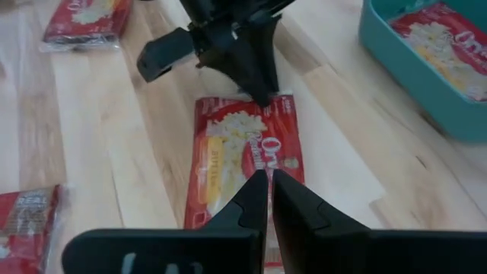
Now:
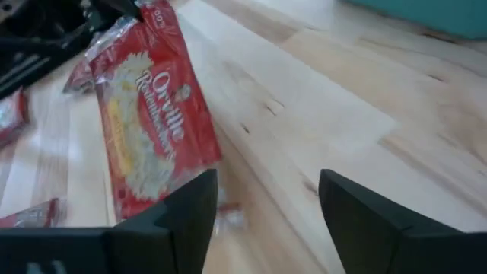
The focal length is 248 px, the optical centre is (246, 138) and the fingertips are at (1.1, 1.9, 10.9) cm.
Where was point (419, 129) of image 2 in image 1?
[400, 202]
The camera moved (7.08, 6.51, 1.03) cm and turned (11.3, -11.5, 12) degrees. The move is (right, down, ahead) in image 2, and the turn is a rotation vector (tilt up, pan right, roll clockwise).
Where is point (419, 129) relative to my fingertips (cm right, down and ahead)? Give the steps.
Match in image 1: (400, 202)
Lens distortion: small
Without the rotation = (400, 202) rotated by (-11.3, 11.5, -12) degrees = (514, 225)
Disparity in y = 225 − 129 = 96 px
Pixels from centre = 225 − 138 = 87 px
Depth = (focal length × move down − pixels from centre × move ahead) / disparity = (248 × 6.51 − 87 × 1.03) / 96 = (1614.48 − 89.61) / 96 = 1524.87 / 96 = 15.9 cm
Right of the camera = (x − centre x) × depth / focal length = (419 − 246) × 15.9 / 248 = 11.1 cm
Down from the camera = (y − centre y) × depth / focal length = (129 − 138) × 15.9 / 248 = -0.6 cm
Offset = (right, down, depth) − fingertips = (11.1, -0.6, 15.9) − (1.1, 1.9, 10.9) = (10.0, -2.5, 5.0) cm
Would the fingertips close on that exact spot? no
